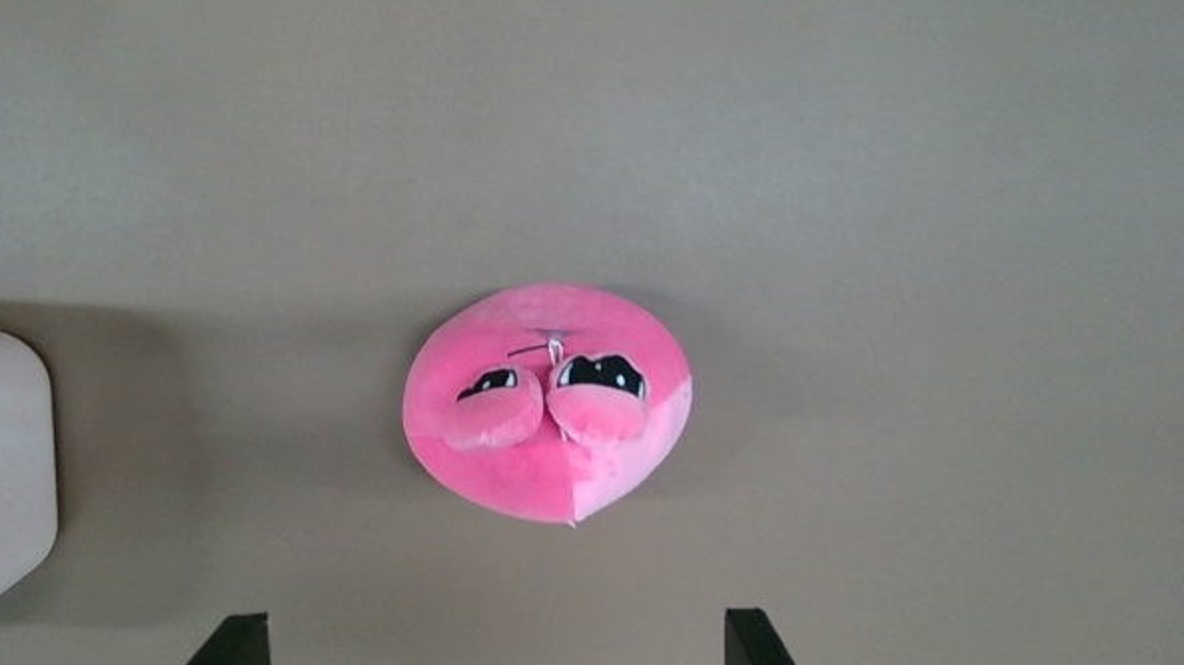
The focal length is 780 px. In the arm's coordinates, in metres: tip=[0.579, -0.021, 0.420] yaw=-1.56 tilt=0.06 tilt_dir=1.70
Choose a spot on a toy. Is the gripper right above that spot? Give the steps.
Toy: pixel (548, 398)
Spot straight below the gripper: (550, 397)
Error right in the picture ≈ -0.001 m
Error up in the picture ≈ -0.001 m
Picture right, in the arm's axes = (cos(yaw), sin(yaw)) = (cos(-1.56), sin(-1.56)) = (0.011, -1.000)
Picture up, in the arm's axes = (-sin(yaw), cos(yaw)) = (1.000, 0.011)
Move = error right × picture right + error up × picture up = -0.001 × (0.011, -1.000) + (-0.001) × (1.000, 0.011) = (-0.001, 0.001) m
Goal = tip + move = (0.579, -0.021) + (-0.001, 0.001) = (0.578, -0.020) m
Length of the move = √((-0.001)² + 0.001²) = 0.001 m
Lined up (within 0.02 m)? 0.001 < 0.02, so yes
